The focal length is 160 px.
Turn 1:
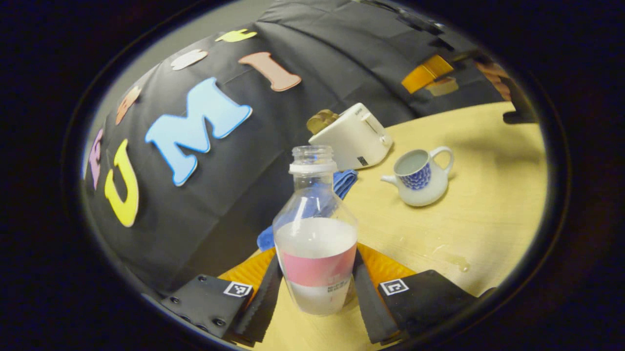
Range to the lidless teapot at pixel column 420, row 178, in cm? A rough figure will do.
~17 centimeters
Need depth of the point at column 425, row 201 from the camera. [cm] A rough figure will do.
~18 centimeters
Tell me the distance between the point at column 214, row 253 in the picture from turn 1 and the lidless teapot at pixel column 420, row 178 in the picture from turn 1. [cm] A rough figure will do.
~61 centimeters
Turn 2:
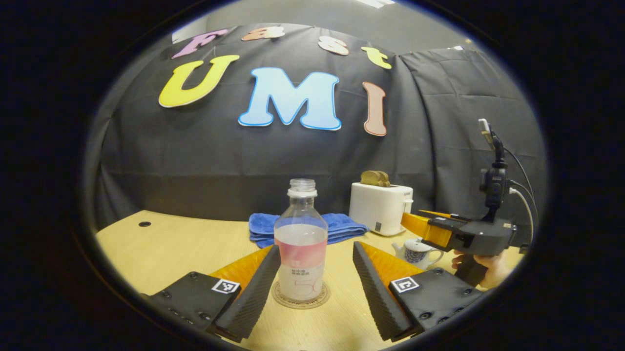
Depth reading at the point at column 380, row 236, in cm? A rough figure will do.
~39 centimeters
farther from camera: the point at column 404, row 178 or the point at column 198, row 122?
the point at column 404, row 178
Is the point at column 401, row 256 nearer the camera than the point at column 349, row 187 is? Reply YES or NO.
YES
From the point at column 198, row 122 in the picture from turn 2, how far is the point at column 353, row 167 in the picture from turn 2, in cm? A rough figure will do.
~56 centimeters
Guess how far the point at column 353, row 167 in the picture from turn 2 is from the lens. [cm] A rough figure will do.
~51 centimeters
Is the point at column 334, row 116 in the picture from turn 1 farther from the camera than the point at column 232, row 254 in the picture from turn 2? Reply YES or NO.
YES
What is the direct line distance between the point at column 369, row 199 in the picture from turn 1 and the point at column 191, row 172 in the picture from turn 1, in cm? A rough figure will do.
~49 centimeters
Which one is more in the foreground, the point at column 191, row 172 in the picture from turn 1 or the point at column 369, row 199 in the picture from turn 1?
the point at column 369, row 199 in the picture from turn 1
